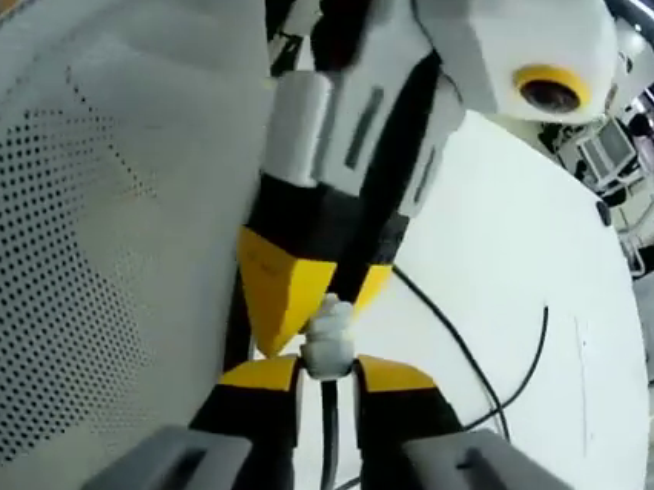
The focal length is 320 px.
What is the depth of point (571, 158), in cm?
273.9
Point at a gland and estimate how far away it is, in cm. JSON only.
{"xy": [330, 332], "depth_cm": 11.3}
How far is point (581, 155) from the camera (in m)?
2.358
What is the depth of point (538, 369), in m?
0.353
